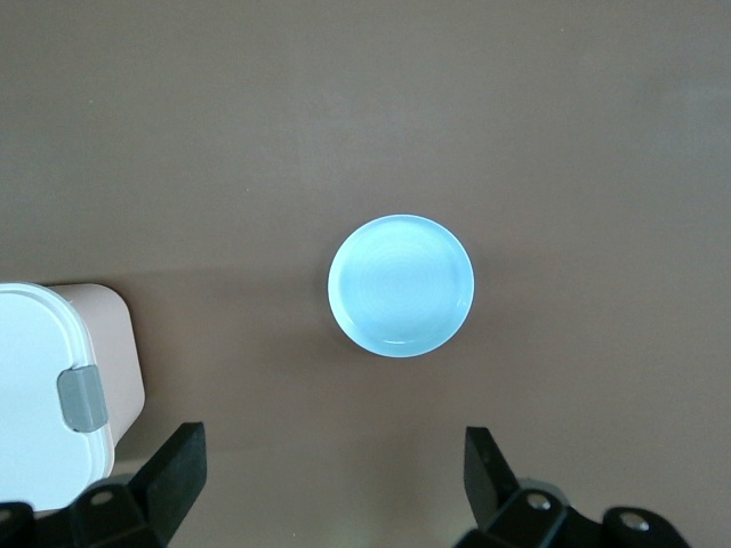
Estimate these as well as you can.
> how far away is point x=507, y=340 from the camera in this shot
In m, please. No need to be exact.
0.59
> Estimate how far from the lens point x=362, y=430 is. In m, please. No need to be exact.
0.61
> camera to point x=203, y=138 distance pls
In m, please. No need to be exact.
0.54
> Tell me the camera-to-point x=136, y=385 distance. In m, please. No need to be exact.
0.56
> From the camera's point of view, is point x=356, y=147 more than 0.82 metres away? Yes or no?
no
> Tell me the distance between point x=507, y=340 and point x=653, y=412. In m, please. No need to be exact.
0.24
